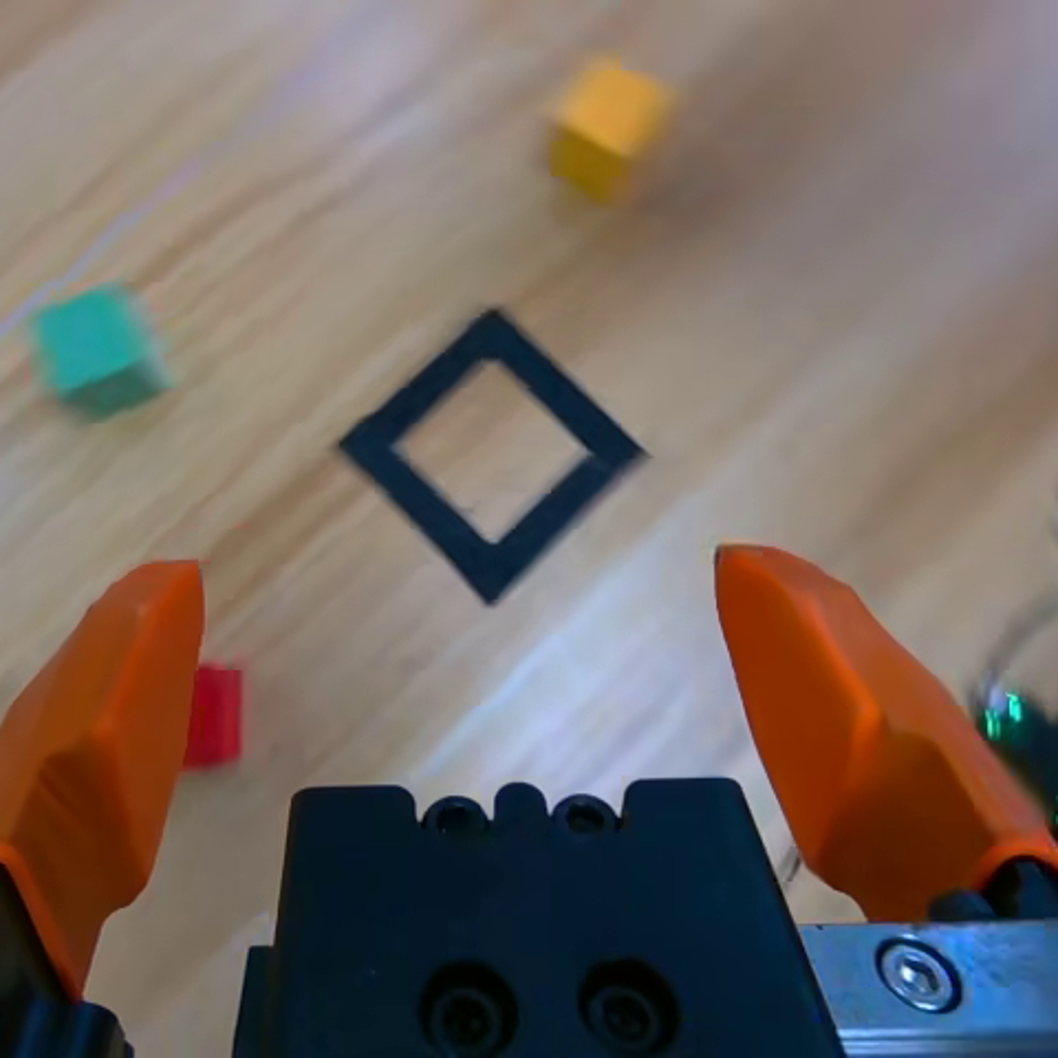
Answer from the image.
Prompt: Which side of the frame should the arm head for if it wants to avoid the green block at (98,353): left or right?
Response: Right.

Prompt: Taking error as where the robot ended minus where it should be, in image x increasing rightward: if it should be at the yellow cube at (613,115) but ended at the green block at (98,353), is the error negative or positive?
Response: Negative.

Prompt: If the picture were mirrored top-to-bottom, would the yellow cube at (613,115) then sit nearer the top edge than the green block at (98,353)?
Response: No.

